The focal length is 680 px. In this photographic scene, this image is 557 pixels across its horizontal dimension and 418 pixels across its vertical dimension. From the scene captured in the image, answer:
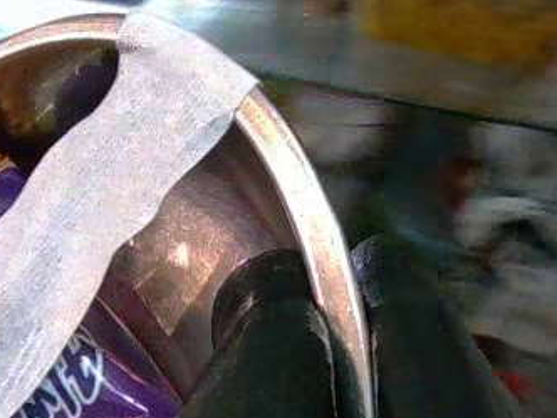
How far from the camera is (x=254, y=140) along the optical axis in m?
0.098

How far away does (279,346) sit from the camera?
0.227ft

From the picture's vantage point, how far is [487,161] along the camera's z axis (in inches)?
19.95

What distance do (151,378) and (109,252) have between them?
22 millimetres

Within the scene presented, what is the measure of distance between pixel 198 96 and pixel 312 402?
5.8cm

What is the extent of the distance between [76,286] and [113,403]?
0.063 ft

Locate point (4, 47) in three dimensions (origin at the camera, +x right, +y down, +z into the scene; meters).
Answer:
(-0.059, -0.034, 0.145)

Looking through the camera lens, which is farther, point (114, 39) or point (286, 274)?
point (114, 39)

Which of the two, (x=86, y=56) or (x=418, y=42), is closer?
(x=86, y=56)

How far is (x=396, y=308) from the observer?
0.077 meters

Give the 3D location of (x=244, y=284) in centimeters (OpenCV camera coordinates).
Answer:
(-0.5, 1.0, 9.2)

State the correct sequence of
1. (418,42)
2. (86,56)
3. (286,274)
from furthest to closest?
(418,42) > (86,56) > (286,274)

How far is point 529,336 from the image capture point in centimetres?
44.6

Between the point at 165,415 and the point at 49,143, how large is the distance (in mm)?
75

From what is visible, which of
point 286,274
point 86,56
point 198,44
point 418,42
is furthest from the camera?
point 418,42

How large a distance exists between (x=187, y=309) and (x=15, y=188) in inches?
1.97

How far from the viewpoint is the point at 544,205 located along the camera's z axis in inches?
17.27

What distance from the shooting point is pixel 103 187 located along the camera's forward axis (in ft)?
0.367

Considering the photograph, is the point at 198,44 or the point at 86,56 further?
the point at 86,56

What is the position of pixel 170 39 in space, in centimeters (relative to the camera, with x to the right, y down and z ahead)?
(-1.8, -2.9, 11.6)

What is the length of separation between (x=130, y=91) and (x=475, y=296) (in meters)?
0.389

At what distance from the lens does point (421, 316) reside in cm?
7.5

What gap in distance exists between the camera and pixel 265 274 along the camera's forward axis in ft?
0.296
